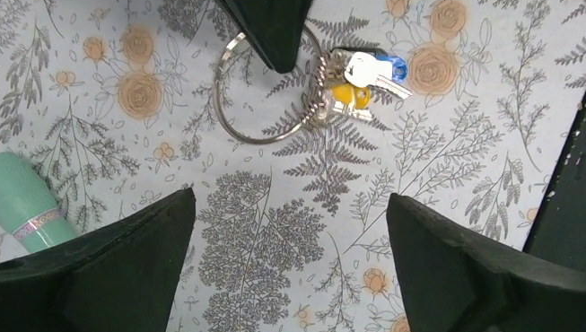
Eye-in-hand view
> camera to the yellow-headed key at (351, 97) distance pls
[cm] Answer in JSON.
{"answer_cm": 30.3}
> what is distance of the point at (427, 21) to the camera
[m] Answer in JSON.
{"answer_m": 0.292}
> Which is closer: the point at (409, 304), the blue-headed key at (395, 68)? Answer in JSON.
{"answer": "point at (409, 304)"}
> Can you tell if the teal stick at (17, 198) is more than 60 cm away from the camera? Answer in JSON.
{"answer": false}
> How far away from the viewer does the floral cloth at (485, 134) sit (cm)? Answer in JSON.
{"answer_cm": 29.7}
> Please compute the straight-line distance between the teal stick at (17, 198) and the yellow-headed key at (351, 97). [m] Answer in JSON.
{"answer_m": 0.275}
